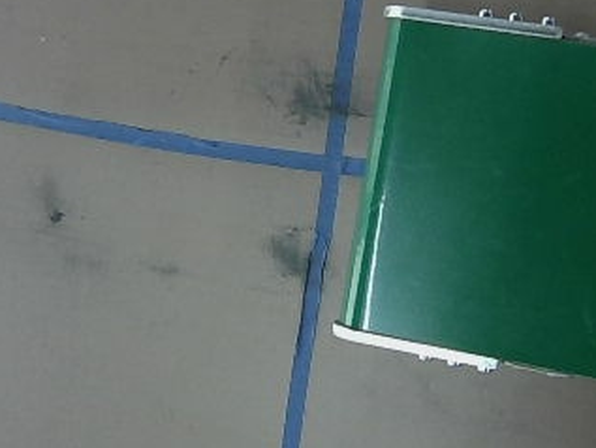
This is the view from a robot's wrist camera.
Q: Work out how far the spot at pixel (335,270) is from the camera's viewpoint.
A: approx. 49.5cm
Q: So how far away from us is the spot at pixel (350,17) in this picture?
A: approx. 48.1cm
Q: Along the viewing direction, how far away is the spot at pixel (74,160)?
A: approx. 52.8cm
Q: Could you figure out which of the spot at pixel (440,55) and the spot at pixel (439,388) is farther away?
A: the spot at pixel (439,388)
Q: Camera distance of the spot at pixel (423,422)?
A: approx. 49.1cm
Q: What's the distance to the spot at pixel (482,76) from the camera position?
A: approx. 39.9cm
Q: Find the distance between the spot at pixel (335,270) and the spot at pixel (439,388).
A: approx. 8.9cm
